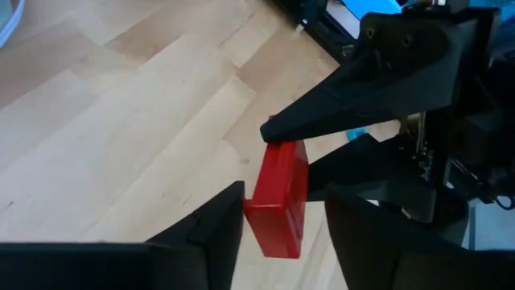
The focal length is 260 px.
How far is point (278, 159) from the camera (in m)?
0.113
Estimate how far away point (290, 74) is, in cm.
45.7
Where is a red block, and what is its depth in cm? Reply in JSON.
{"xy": [274, 209], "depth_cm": 9.5}
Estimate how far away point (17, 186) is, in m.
0.239
